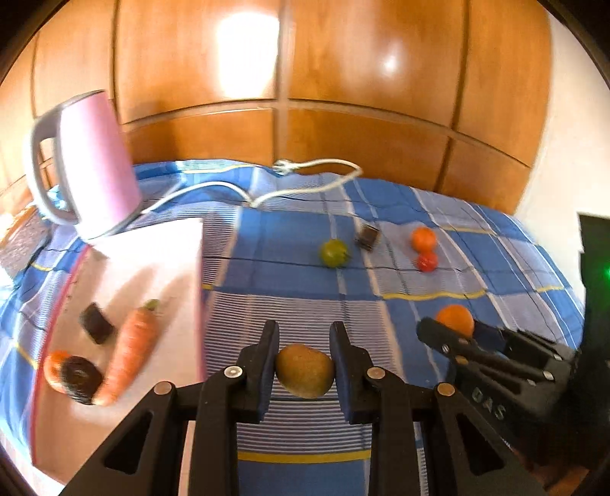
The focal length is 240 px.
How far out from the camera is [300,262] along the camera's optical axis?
0.893 feet

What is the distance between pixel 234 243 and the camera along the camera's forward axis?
0.287 meters

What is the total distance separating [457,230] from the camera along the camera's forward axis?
36.3 cm

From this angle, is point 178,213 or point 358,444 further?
point 178,213

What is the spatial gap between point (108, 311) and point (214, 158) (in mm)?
370

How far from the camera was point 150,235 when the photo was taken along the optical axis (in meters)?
0.254

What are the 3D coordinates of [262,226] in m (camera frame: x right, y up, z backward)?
(-0.054, 0.052, -0.305)

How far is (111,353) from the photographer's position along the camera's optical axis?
15.3 cm

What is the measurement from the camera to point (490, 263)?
11.90 inches

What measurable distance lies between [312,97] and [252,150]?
0.528ft

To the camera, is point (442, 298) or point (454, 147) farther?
point (454, 147)

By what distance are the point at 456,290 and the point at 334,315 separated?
0.561 feet

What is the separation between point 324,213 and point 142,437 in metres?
0.333

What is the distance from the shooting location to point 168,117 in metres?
0.356

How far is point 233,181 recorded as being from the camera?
0.420 m

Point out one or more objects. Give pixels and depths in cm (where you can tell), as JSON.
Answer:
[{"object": "carrot", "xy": [132, 351], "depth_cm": 14.1}, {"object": "pink electric kettle", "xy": [93, 164]}, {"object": "brown kiwi", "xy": [305, 376], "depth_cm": 9.4}, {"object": "blue checked cloth", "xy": [290, 282], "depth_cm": 24.8}, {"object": "orange-red fruit", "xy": [53, 368]}]

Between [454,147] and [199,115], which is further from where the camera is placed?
[454,147]

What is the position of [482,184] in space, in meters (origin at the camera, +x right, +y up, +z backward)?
(0.493, 0.224, -0.475)
